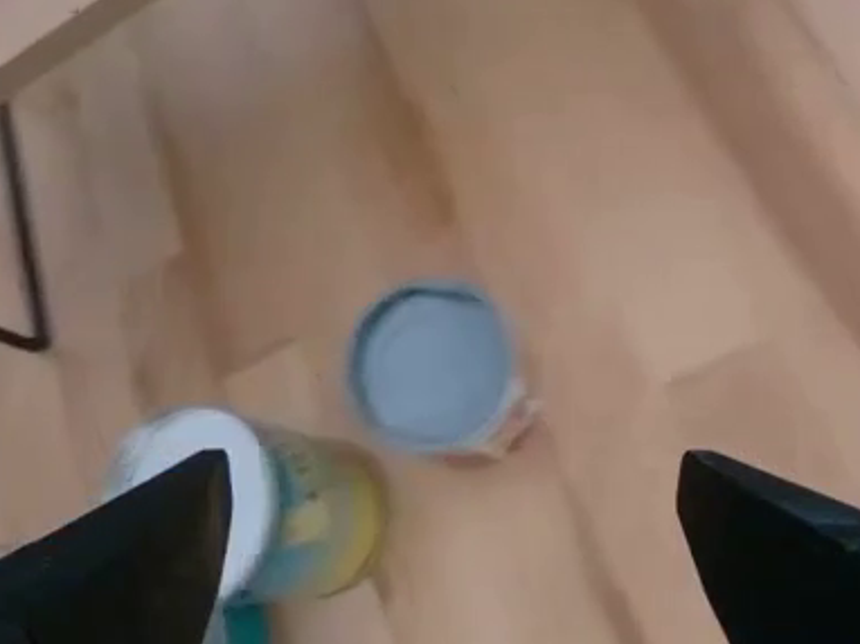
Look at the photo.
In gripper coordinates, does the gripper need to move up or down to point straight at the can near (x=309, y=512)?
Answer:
Move down.
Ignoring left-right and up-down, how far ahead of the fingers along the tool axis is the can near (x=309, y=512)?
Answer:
I'd say 11.5cm.
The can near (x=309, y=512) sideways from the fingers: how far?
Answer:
4.0cm to the left or so.
